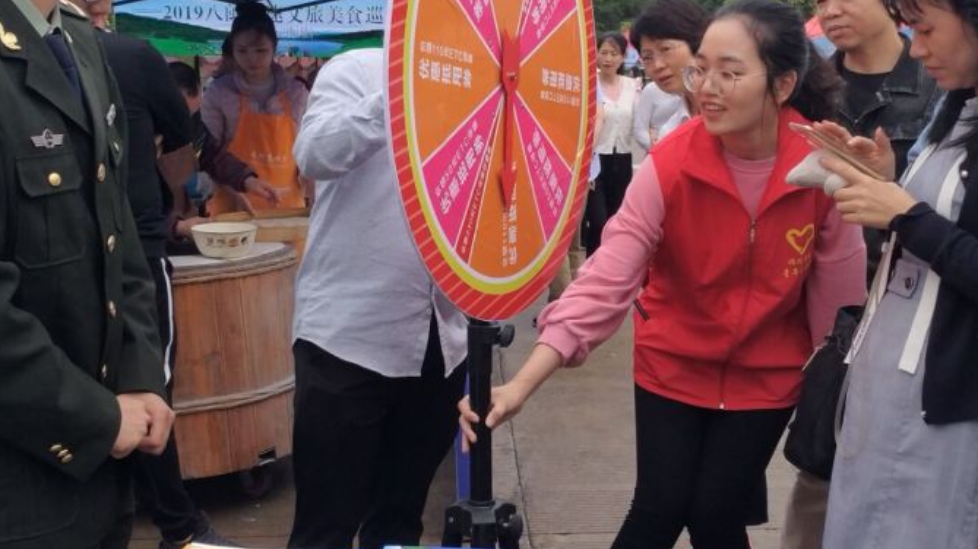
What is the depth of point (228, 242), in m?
3.77
